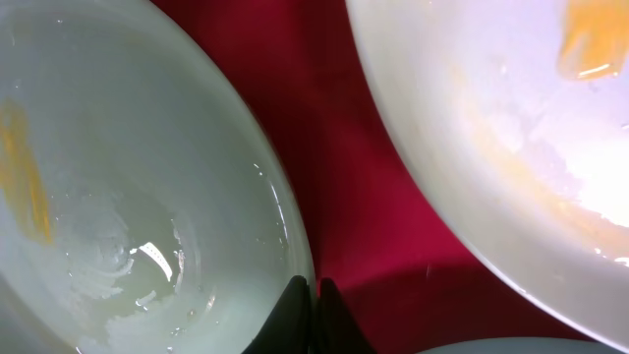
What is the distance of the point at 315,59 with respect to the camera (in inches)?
3.48

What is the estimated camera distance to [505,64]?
7.0cm

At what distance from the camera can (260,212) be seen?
0.345ft

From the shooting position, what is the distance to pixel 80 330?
14.8cm

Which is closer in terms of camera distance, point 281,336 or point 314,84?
point 281,336

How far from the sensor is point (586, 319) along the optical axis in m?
0.07

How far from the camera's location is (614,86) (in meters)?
0.07

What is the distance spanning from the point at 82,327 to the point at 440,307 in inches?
6.21

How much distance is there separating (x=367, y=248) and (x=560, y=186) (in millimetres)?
54

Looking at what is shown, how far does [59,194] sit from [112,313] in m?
0.06

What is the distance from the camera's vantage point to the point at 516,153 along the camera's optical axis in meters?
0.07

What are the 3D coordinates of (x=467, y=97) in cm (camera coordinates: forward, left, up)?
(7.2, -3.5, 1.8)

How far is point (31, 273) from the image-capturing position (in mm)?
144

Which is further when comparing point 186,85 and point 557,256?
point 186,85

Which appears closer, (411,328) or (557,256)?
(557,256)

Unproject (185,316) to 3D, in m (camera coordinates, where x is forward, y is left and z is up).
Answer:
(0.128, 0.051, -0.057)

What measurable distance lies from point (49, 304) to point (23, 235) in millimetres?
36

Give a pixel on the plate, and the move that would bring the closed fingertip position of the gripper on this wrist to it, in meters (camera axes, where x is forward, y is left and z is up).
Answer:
(119, 197), offset (0.023, 0.072, 0.027)
